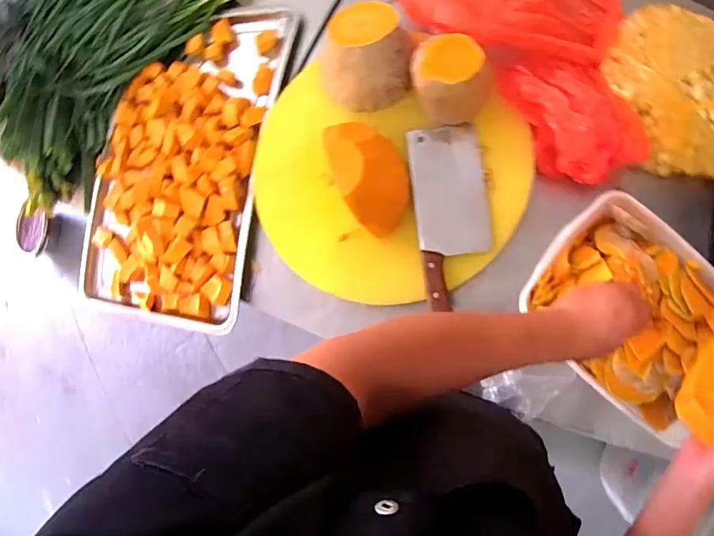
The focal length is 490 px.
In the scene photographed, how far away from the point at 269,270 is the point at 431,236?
0.914 ft

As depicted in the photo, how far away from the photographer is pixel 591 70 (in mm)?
614

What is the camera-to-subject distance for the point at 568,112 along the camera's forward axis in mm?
516

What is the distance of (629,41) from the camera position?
0.550m

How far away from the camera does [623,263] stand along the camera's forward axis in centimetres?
54.1

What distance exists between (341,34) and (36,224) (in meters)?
1.853

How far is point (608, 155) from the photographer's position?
559mm

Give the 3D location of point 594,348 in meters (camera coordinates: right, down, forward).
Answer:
(0.241, 0.085, 0.451)

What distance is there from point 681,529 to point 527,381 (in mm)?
316

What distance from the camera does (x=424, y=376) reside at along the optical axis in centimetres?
36.3

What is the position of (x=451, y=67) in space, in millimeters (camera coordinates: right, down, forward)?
(110, -255, 572)

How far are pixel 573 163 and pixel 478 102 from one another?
0.167 meters

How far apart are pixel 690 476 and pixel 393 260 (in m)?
0.463

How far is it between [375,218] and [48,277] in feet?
6.144

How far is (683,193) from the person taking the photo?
63.6cm

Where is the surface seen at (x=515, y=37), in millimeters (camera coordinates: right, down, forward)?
(200, -317, 582)

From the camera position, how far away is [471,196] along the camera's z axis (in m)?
0.654

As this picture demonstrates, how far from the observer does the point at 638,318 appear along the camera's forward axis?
447mm
